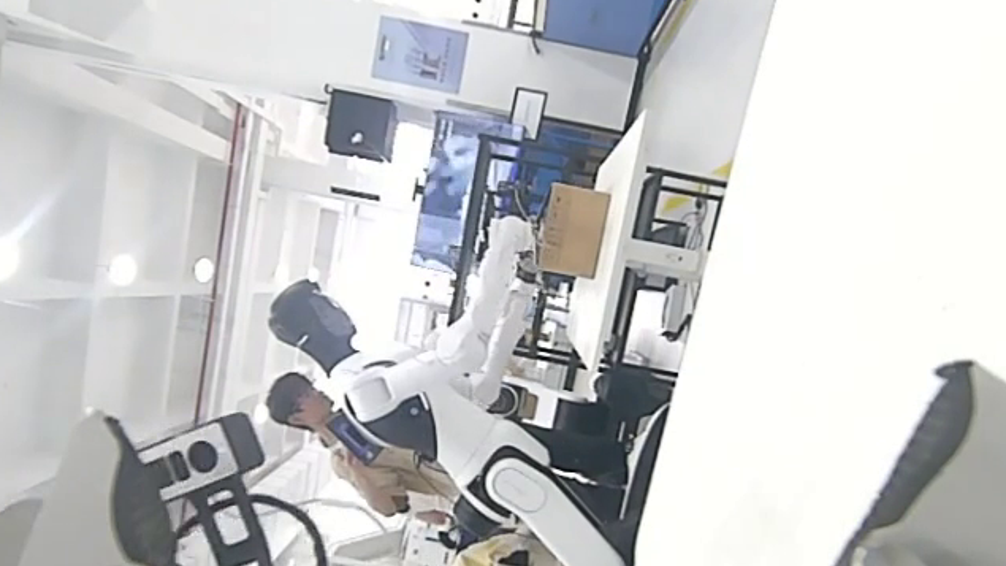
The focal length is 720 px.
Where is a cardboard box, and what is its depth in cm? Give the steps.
Pixel: (572, 227)
Edge pixels: (565, 273), (580, 188)
Size in pixels = sqrt((580 - 565)^2 + (273 - 188)^2) = 86 px
Physical size: about 22.7 cm
Depth = focal length * physical size / size in pixels = 720 * 22.7 / 86 = 190.0 cm
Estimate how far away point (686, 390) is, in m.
0.65
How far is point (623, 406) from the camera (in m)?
2.96
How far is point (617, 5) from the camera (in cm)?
494.2
